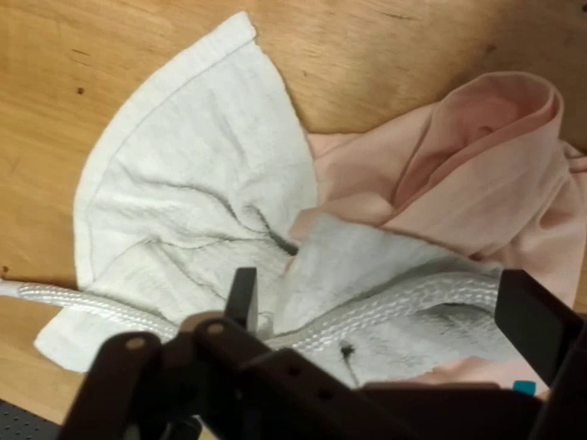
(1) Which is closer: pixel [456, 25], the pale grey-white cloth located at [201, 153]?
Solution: pixel [456, 25]
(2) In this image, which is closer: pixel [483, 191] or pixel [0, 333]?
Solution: pixel [483, 191]
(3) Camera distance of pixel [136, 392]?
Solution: ~9.2 cm
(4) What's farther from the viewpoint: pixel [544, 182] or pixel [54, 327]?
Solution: pixel [54, 327]
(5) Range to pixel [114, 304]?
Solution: ~33.2 cm
